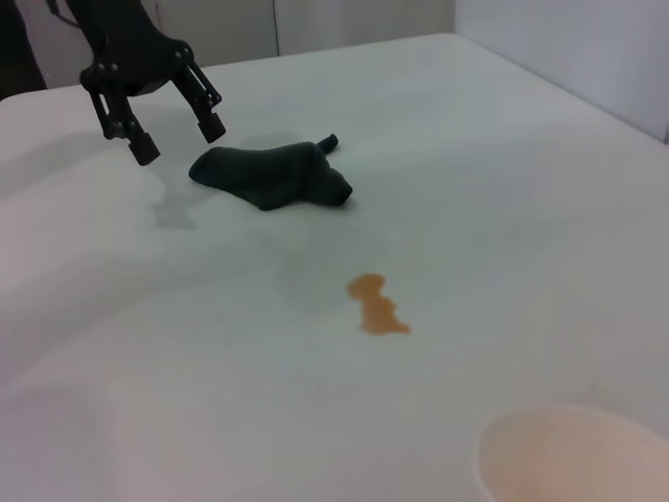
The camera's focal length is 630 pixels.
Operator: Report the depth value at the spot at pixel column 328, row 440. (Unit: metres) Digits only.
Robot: 0.323
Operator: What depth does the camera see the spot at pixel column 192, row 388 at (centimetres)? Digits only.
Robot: 35.5
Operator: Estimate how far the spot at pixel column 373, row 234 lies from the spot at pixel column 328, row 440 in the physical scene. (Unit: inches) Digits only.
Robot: 7.5
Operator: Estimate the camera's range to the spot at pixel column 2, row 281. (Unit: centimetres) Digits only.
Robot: 44.0
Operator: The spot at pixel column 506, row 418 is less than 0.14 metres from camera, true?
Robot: No.
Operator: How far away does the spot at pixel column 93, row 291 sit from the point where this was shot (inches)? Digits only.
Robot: 16.9
